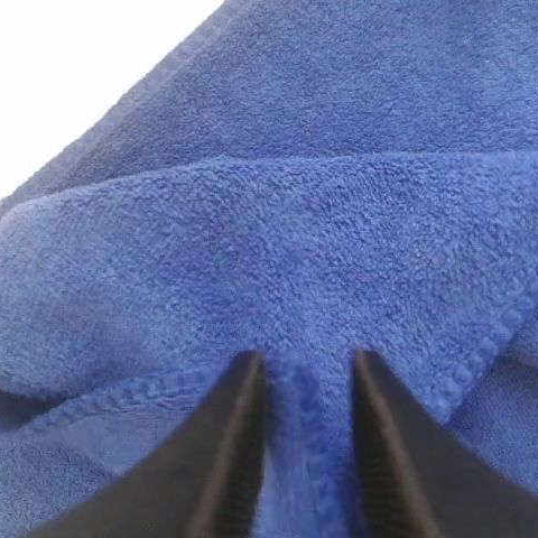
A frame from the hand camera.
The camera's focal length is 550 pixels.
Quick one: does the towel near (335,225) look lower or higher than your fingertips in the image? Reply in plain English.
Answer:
In the image, the towel near (335,225) appears higher than the fingertips.
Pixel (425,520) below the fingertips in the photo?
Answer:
Yes.
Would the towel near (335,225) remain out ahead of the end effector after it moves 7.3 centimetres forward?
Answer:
no
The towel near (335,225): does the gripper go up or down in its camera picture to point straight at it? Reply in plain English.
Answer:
In the gripper's camera frame, the direction toward the towel near (335,225) is up.
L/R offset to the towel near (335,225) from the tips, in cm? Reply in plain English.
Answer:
The left-right offset of the towel near (335,225) with respect to the end effector is 0.7 centimetres right.
